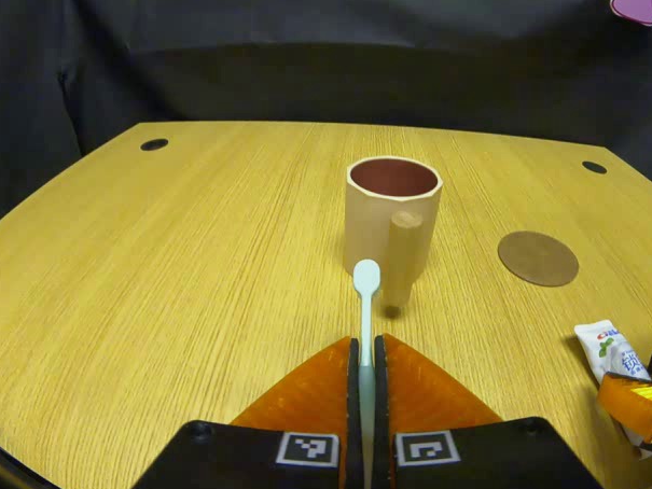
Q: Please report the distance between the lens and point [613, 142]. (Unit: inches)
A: 20.7
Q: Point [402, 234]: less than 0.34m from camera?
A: Yes.
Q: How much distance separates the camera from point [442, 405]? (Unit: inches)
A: 3.8
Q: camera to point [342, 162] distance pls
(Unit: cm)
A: 47.0
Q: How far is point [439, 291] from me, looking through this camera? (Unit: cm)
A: 27.7
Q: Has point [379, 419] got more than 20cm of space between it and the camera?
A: No.
